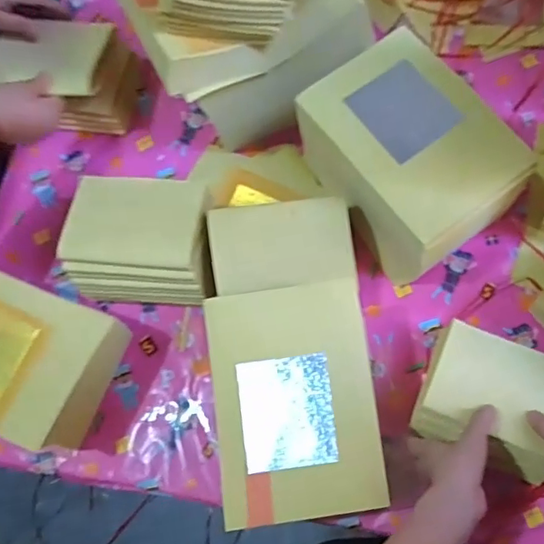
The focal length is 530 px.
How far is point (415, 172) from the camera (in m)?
0.58
